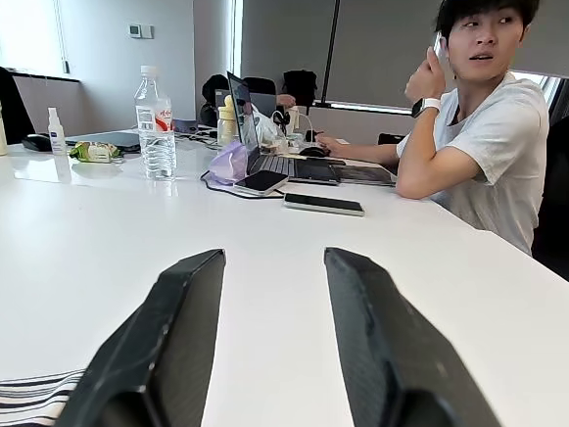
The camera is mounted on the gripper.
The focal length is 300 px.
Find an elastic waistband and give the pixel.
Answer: No elastic waistband in view, so I can't say.
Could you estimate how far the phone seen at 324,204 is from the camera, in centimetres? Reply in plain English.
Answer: Around 59 cm.
